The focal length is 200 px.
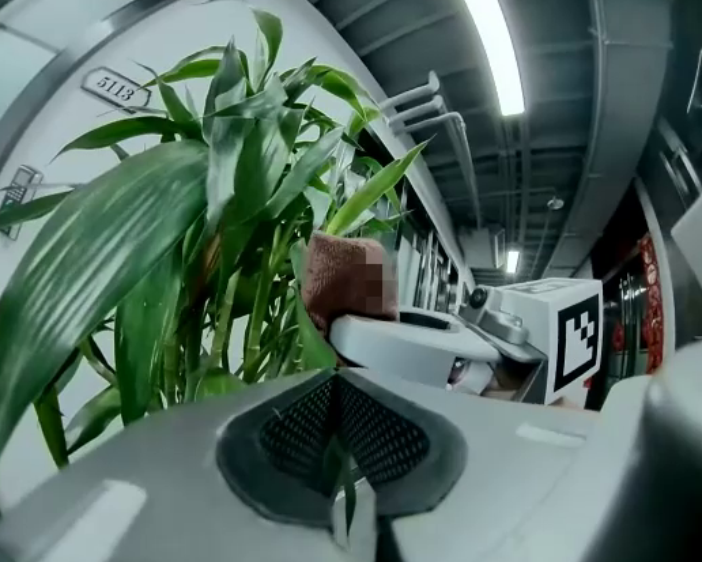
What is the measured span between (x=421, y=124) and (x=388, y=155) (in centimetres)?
49.2

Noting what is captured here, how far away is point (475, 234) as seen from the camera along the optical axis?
2.946 meters

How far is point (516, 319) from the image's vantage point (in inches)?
4.80

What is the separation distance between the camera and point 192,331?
166 mm

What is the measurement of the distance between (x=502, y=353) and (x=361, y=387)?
0.275 feet

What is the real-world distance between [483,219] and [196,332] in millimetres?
3542

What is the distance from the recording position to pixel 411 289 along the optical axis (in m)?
1.965

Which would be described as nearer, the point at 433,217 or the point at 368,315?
the point at 368,315

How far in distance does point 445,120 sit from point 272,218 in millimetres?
1904

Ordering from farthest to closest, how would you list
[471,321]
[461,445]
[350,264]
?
[471,321] > [350,264] > [461,445]

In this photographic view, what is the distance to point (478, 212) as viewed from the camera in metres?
2.389

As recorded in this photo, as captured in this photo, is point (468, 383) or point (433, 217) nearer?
point (468, 383)

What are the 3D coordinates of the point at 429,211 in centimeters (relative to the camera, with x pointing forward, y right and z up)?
(211.7, 86.3, 75.2)

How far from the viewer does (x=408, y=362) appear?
0.112m

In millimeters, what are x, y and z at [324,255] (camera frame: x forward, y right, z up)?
(113, -15, 15)

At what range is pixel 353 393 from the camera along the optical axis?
0.091 metres

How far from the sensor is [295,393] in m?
0.084
